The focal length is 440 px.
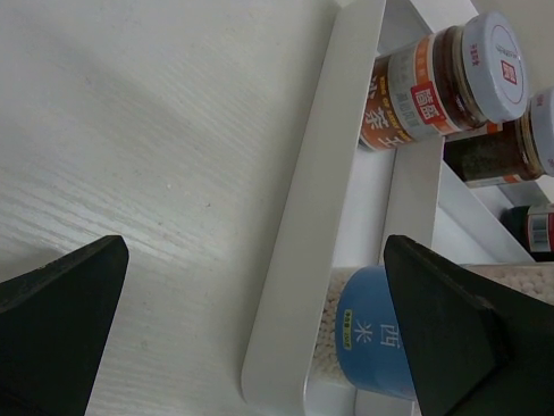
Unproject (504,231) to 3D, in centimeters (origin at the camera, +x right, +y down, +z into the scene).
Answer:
(19.8, 2.0, 38.7)

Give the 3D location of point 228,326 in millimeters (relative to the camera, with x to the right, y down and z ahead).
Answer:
(-23, 57, 213)

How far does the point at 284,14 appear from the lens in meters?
0.268

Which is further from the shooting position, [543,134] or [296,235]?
[543,134]

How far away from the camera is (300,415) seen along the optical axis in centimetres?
18.4

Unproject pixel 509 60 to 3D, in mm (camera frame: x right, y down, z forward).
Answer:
(131, -83, 247)

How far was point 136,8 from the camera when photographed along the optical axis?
0.197 m

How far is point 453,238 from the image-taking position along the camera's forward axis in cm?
38.1

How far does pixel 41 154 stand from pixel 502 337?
15.9cm

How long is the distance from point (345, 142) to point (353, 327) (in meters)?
0.094

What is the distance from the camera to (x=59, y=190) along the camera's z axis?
16.6cm

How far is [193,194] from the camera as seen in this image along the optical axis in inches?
8.17

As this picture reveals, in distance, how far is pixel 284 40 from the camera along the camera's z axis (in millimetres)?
265

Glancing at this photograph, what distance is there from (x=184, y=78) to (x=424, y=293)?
0.153m

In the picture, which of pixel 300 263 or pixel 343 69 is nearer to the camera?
pixel 300 263

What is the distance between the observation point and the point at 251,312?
0.224 m

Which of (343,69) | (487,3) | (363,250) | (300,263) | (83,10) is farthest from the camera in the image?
(487,3)

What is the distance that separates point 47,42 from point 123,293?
104mm

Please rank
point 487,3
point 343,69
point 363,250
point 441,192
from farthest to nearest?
point 487,3, point 441,192, point 363,250, point 343,69

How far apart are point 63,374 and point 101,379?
0.069m

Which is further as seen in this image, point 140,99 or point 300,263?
point 300,263

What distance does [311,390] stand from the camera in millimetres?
245
